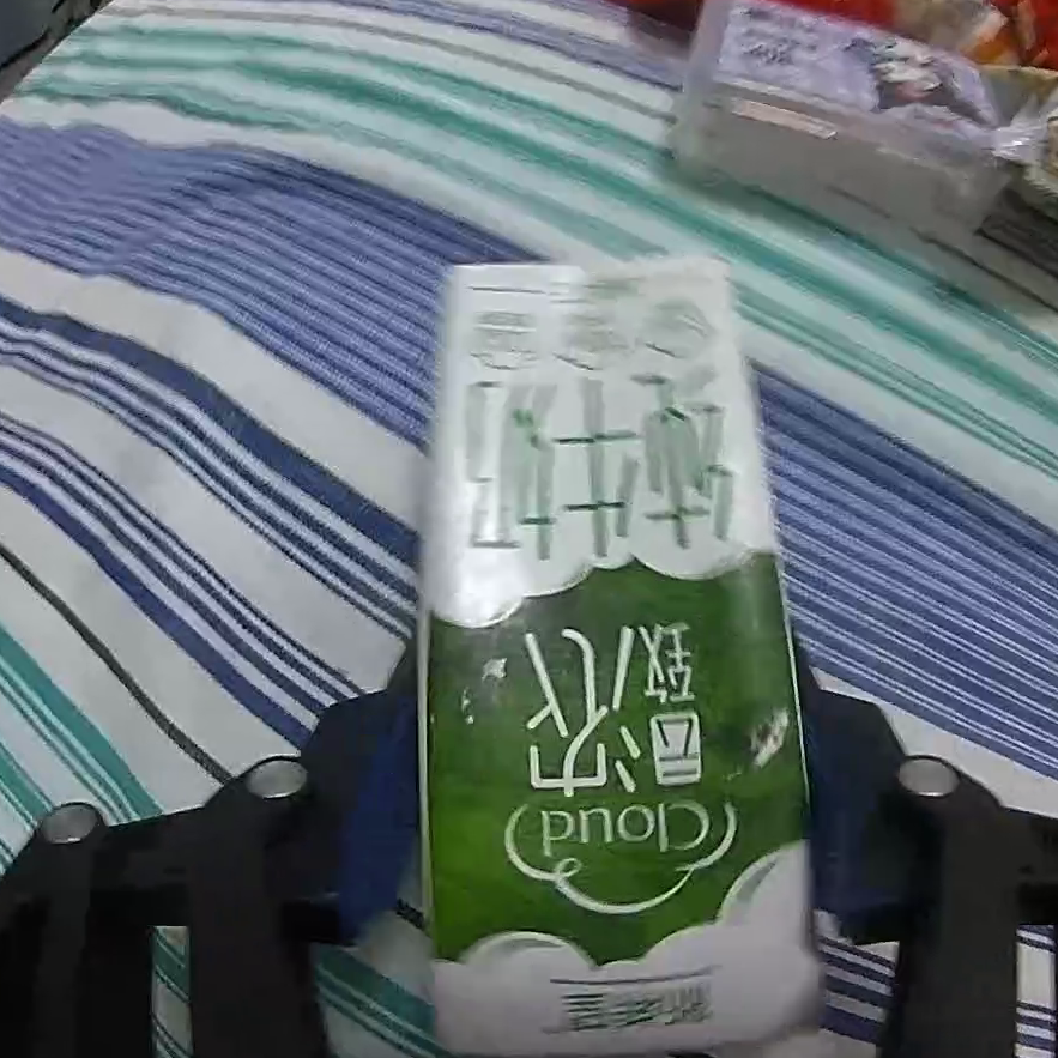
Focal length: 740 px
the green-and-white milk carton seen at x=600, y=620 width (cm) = 5.1
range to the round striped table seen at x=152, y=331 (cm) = 15.4
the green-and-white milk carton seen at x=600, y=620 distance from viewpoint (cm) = 9.6
